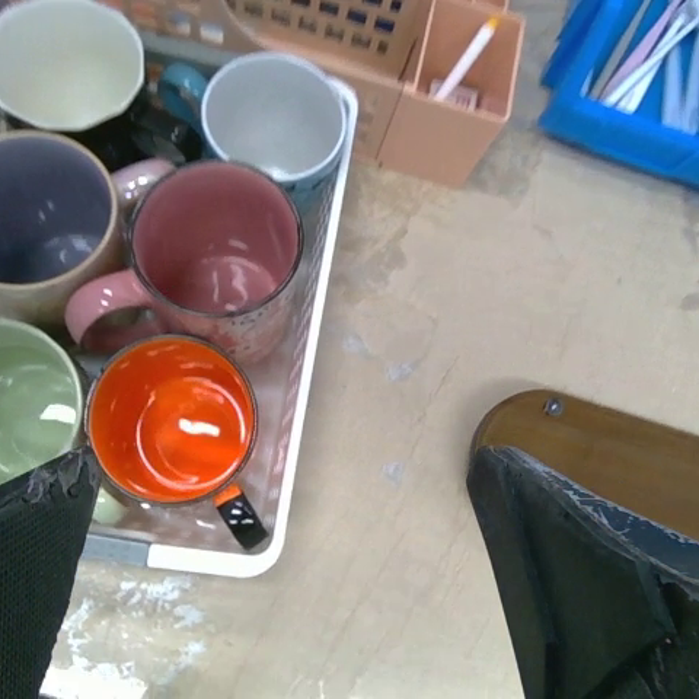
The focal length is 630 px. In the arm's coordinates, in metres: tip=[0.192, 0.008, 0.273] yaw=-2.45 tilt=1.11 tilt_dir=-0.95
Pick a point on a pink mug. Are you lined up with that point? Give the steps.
Pink mug: at (217, 224)
Going straight down, the gripper lands at: (263, 504)
Gap right in the image ≈ -0.034 m
Gap up in the image ≈ 0.157 m
Image right, in the arm's axes = (cos(yaw), sin(yaw)) = (cos(-2.45), sin(-2.45)) = (-0.770, -0.638)
Image up, in the arm's axes = (-sin(yaw), cos(yaw)) = (0.638, -0.770)
Move = gap right × image right + gap up × image up = -0.034 × (-0.770, -0.638) + 0.157 × (0.638, -0.770) = (0.126, -0.099) m
New position = tip + move = (0.192, 0.008) + (0.126, -0.099) = (0.318, -0.091) m
Length of the move = √(0.126² + (-0.099)²) = 0.160 m
Lined up (within 0.02 m)? 0.160 ≥ 0.02, so no
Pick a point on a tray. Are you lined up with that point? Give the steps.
Tray: at (153, 538)
Going straight down, the gripper lands at: (263, 504)
Gap right in the image ≈ -0.059 m
Gap up in the image ≈ -0.019 m
Image right, in the arm's axes = (cos(yaw), sin(yaw)) = (cos(-2.45), sin(-2.45)) = (-0.770, -0.638)
Image up, in the arm's axes = (-sin(yaw), cos(yaw)) = (0.638, -0.770)
Move = gap right × image right + gap up × image up = -0.059 × (-0.770, -0.638) + (-0.019) × (0.638, -0.770) = (0.033, 0.052) m
New position = tip + move = (0.192, 0.008) + (0.033, 0.052) = (0.225, 0.060) m
Length of the move = √(0.033² + 0.052²) = 0.062 m
Lined up (within 0.02 m)? 0.062 ≥ 0.02, so no
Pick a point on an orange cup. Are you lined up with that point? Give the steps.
Orange cup: at (171, 423)
Going straight down, the gripper lands at: (263, 504)
Gap right in the image ≈ -0.058 m
Gap up in the image ≈ 0.048 m
Image right, in the arm's axes = (cos(yaw), sin(yaw)) = (cos(-2.45), sin(-2.45)) = (-0.770, -0.638)
Image up, in the arm's axes = (-sin(yaw), cos(yaw)) = (0.638, -0.770)
Move = gap right × image right + gap up × image up = -0.058 × (-0.770, -0.638) + 0.048 × (0.638, -0.770) = (0.075, 0.000) m
New position = tip + move = (0.192, 0.008) + (0.075, 0.000) = (0.267, 0.008) m
Length of the move = √(0.075² + 0.000²) = 0.075 m
Lined up (within 0.02 m)? 0.075 ≥ 0.02, so no
